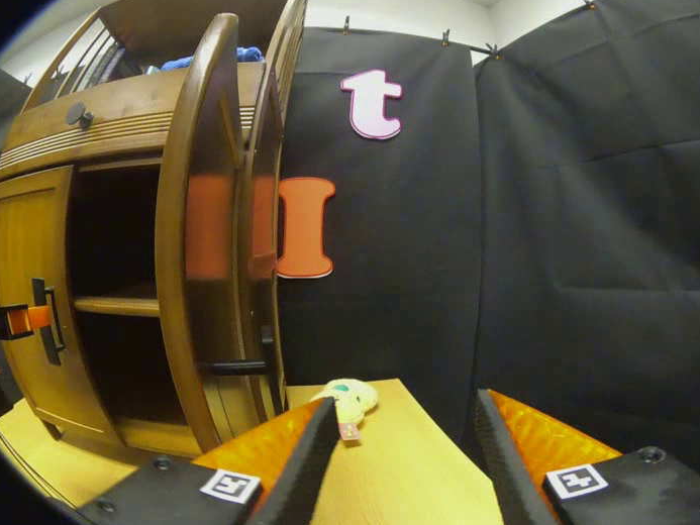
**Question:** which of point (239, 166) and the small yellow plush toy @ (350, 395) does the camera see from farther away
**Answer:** small yellow plush toy @ (350, 395)

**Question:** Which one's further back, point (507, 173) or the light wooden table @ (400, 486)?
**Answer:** point (507, 173)

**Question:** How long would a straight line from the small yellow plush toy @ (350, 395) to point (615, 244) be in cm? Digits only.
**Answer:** 76.9

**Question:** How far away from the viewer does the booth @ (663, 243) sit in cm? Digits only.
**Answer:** 43.2

